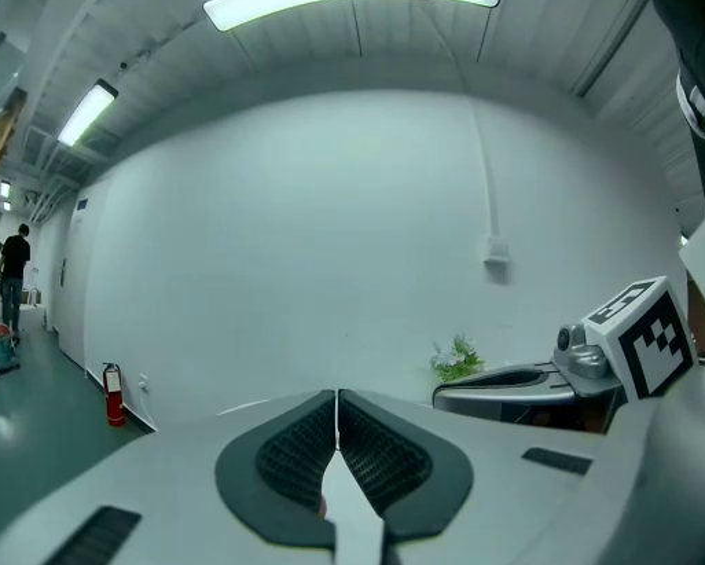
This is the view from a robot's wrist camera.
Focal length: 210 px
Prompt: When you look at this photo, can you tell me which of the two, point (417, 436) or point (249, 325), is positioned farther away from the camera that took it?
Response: That's point (249, 325).

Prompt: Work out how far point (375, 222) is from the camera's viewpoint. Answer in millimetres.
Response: Maybe 810 millimetres.

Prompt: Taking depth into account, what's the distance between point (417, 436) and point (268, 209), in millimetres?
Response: Close to 1007 millimetres.

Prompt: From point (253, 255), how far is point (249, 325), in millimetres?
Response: 316 millimetres or so.

